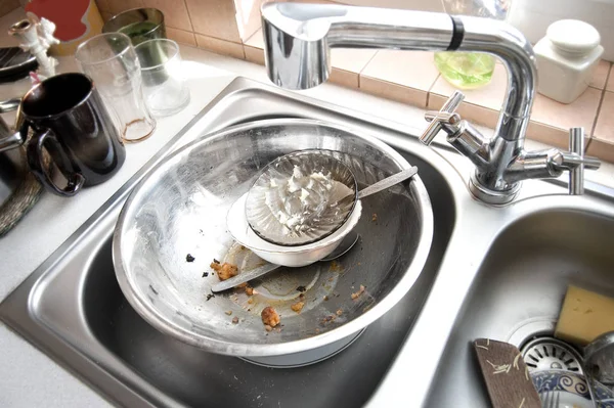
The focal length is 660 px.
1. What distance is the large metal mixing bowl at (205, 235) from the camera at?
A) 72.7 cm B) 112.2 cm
A
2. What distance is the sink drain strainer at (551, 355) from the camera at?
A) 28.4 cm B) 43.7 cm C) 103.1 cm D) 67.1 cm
D
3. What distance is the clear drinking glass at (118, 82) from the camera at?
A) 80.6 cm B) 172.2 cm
A
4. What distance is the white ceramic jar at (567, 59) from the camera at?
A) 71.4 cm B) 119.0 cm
A
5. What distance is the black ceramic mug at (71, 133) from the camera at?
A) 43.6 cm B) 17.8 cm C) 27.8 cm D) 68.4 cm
D
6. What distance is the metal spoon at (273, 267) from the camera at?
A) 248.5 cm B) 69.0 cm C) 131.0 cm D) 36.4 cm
B
